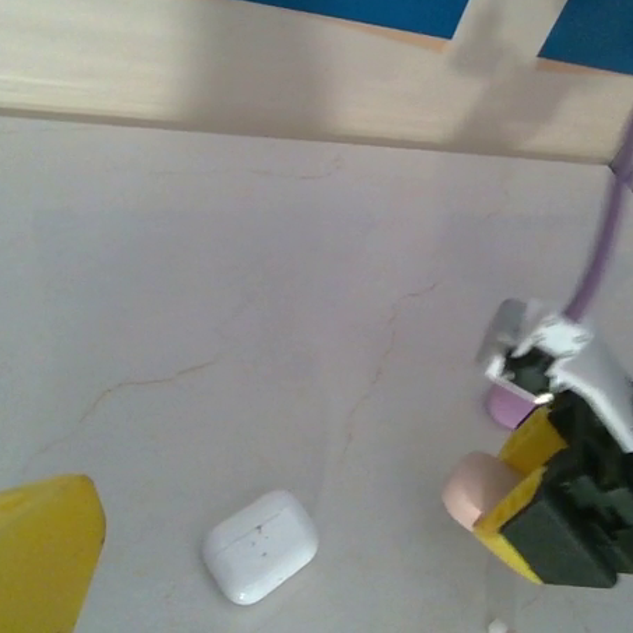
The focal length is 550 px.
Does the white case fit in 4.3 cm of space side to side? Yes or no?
no
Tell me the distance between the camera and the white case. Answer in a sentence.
The distance from the camera to the white case comes out to 29.1 cm.
